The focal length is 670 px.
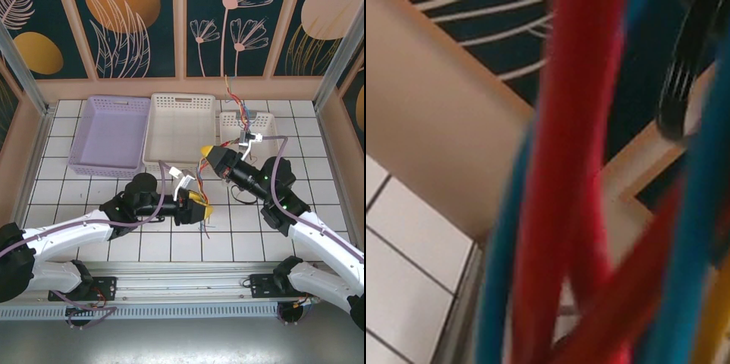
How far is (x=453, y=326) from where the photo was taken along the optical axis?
508mm

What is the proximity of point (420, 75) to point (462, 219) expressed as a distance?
0.154 meters

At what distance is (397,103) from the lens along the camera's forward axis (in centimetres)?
64.3

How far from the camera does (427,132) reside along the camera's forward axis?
2.143 ft

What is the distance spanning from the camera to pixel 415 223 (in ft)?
1.875

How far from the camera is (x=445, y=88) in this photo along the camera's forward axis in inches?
25.04

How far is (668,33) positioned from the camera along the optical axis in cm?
60.7

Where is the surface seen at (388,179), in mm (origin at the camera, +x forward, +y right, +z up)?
(590, -143, 2)

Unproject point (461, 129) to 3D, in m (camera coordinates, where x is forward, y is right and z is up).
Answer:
(0.652, -0.085, 0.051)

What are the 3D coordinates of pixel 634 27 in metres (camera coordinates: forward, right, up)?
(0.608, 0.072, 0.131)

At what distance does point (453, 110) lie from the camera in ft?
2.113

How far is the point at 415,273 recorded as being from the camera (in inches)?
20.47

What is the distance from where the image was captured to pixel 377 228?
52.6 centimetres
